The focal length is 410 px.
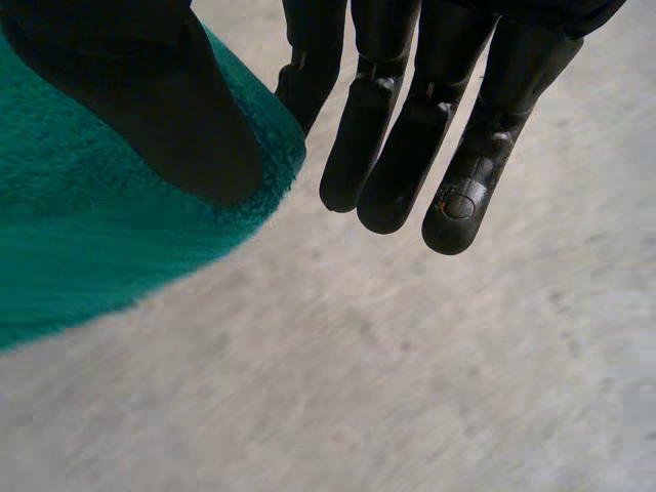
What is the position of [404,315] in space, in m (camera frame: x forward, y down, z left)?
(0.576, 0.103, -0.114)

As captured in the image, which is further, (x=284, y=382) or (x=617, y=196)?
(x=617, y=196)

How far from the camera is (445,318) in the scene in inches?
23.05

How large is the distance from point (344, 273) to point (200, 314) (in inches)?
8.04

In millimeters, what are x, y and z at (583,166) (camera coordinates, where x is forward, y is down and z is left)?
(682, -130, -442)

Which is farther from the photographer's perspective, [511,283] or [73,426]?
[511,283]

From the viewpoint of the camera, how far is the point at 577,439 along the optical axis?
57.9 centimetres

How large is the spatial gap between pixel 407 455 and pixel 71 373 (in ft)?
1.45

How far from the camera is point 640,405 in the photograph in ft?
1.99

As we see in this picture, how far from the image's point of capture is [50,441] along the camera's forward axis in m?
0.47

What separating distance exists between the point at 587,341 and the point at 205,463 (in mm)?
577

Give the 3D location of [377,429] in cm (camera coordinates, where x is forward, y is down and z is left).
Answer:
(53.6, 25.0, -7.1)

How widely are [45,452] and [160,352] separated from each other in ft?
0.54

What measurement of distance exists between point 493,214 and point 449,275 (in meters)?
0.13

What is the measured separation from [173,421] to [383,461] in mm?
276

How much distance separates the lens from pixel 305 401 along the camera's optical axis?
529 mm

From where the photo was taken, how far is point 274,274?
56.0 centimetres

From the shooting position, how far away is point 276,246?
56.8cm

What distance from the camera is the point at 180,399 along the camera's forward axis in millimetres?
507

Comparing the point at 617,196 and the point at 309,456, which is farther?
the point at 617,196

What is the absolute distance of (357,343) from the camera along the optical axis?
1.826ft
